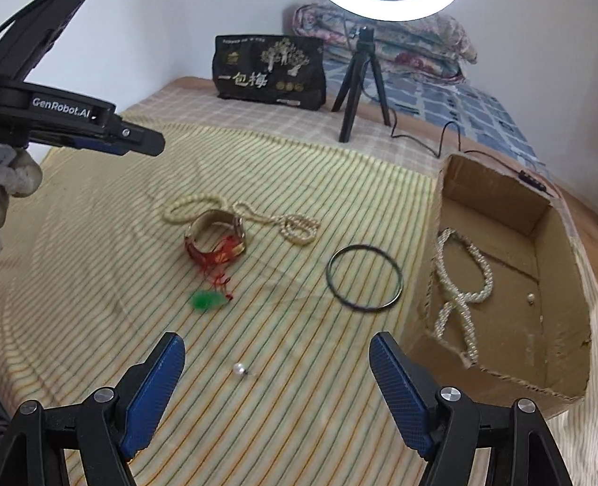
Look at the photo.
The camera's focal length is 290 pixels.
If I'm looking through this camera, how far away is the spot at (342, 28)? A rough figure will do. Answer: ~36 in.
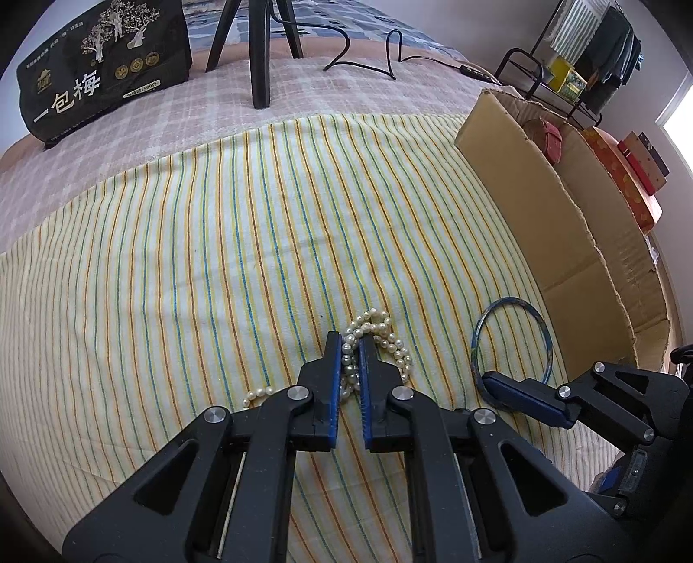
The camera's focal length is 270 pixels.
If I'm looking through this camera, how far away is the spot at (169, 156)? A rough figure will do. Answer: ~6 in.
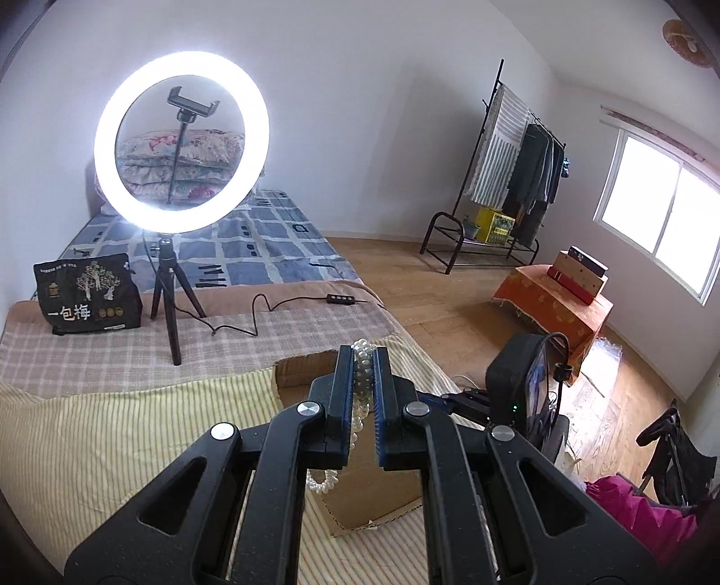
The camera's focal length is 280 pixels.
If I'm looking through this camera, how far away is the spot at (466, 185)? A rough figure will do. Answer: ~70 in.
